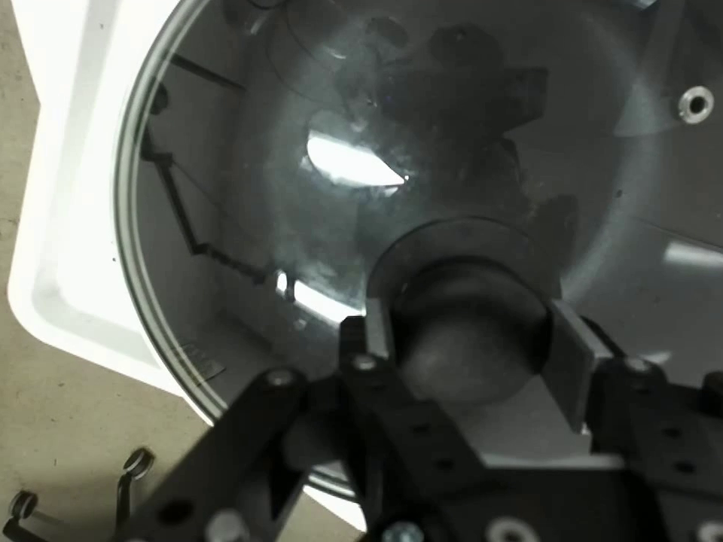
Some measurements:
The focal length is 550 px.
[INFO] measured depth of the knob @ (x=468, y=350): 15.1 centimetres.
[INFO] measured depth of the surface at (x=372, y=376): 12.2 centimetres.
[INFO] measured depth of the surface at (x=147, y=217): 21.6 centimetres.
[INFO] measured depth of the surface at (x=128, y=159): 19.7 centimetres.
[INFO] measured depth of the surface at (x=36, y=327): 35.2 centimetres.
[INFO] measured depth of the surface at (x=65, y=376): 134.8 centimetres.
